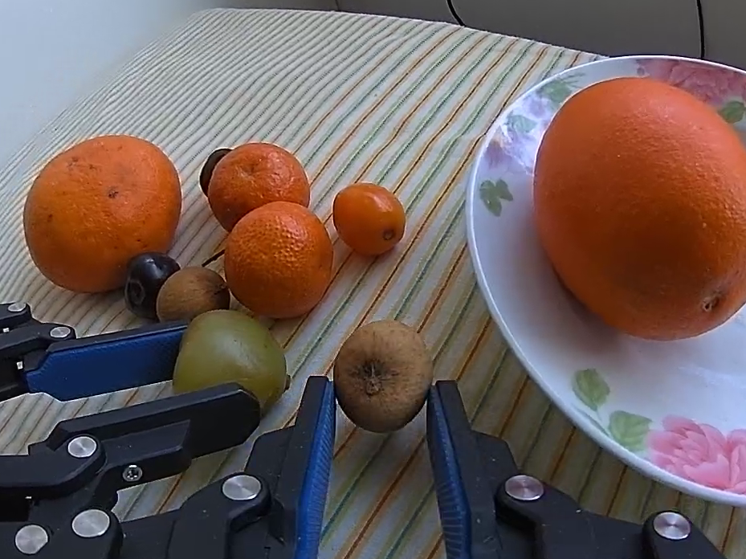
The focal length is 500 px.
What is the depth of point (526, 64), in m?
0.238
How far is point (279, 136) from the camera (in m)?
0.238
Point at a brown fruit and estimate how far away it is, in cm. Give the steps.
Position in the image: (380, 376)
Edges: (360, 428), (401, 323)
Apparent size = √((401 − 360)² + (428 − 323)²) = 113 px
Physical size ≈ 2.8 cm
Depth = focal length × physical size ÷ apparent size = 500 × 2.8 ÷ 113 = 12.4 cm
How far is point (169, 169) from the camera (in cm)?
19.8
